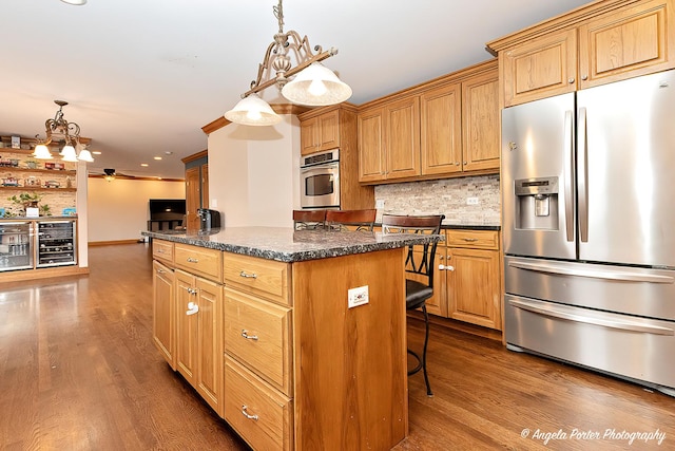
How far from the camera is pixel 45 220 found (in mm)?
5609

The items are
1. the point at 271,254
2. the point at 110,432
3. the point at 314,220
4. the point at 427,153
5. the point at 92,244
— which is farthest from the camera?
the point at 92,244

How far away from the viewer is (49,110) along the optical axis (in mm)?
4160

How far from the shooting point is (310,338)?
1.12 meters

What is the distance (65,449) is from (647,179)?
316 centimetres

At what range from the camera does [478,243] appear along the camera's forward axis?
8.70 feet

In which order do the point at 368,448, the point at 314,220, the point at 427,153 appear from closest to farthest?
the point at 368,448, the point at 314,220, the point at 427,153

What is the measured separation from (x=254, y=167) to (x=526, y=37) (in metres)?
3.21

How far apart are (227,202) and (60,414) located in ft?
11.3

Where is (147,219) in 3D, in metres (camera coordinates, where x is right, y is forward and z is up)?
(-6.74, 11.84, 0.22)

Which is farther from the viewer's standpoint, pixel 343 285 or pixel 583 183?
pixel 583 183

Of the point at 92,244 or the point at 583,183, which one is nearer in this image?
the point at 583,183

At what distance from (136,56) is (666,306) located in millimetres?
4029

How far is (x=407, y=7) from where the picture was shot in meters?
2.16

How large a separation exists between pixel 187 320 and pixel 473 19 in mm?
2639

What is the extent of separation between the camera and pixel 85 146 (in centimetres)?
570

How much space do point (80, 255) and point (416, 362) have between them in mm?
6269

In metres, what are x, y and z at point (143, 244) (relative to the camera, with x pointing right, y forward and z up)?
(-6.52, 11.27, -0.64)

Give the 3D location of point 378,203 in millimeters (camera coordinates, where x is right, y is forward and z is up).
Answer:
(501, 4129, 273)

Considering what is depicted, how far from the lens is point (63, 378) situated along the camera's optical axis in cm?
207

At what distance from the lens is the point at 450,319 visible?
2904 mm

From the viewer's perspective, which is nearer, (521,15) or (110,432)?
(110,432)

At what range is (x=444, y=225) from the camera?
2816mm
